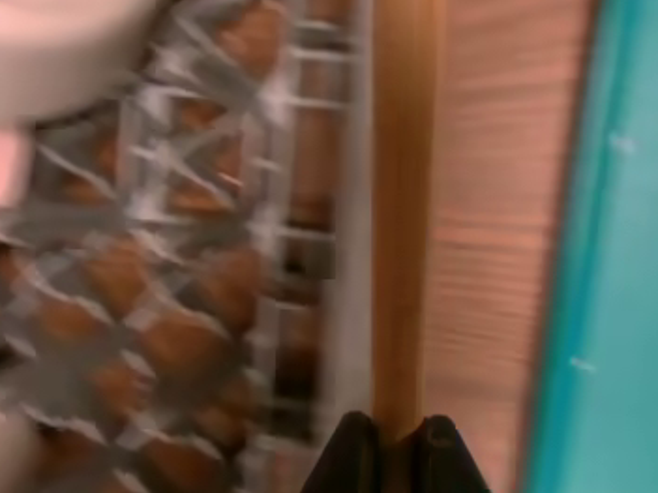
<question>Give a pixel on the thin wooden chopstick, and its distance along the optical axis in centimetres.</question>
<answer>[409, 171], 7.1 centimeters</answer>
<question>So how far away from us is the spot at [495, 21] in this picture? Give it in centimetres. Leave out the unit.</question>
<answer>24.4</answer>
<question>Tell me the distance from the viewpoint to the spot at [570, 465]. Give it in centimetres. Leave out the unit.</question>
<answer>25.4</answer>
